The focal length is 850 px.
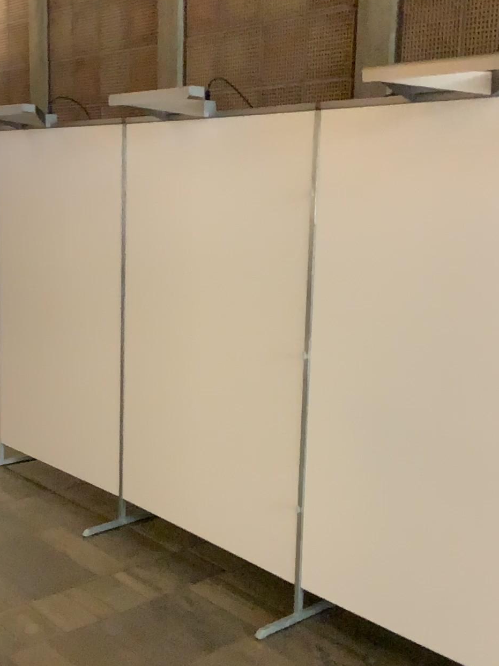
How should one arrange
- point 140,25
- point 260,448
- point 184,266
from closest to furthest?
1. point 260,448
2. point 184,266
3. point 140,25

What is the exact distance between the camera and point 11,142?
4.73 metres

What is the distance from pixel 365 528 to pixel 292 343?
0.72m

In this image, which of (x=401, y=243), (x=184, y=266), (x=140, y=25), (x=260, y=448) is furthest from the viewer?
(x=140, y=25)

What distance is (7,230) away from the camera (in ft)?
15.9

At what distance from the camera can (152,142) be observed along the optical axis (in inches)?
149

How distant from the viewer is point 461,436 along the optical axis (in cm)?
270

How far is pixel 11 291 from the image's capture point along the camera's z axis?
4889 millimetres

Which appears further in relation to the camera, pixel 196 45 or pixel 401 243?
pixel 196 45

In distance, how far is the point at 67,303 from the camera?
14.4 ft

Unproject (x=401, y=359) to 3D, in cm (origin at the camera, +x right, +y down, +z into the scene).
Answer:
(51, 9, 284)

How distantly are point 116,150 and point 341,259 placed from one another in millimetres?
1501

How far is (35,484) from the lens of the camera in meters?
4.71

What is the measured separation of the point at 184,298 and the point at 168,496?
923 millimetres

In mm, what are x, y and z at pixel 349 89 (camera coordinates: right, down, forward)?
(376, -915, 3200)

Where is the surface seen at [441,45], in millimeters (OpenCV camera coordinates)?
(663, -990, 2921)

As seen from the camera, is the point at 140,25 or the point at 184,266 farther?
the point at 140,25

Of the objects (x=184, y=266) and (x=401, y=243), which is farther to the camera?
(x=184, y=266)

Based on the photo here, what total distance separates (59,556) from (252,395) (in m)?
1.20

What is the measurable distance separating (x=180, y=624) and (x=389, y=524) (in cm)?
91

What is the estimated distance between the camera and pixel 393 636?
3.04m

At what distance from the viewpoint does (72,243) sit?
4322 millimetres

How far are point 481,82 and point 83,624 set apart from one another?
92.9 inches
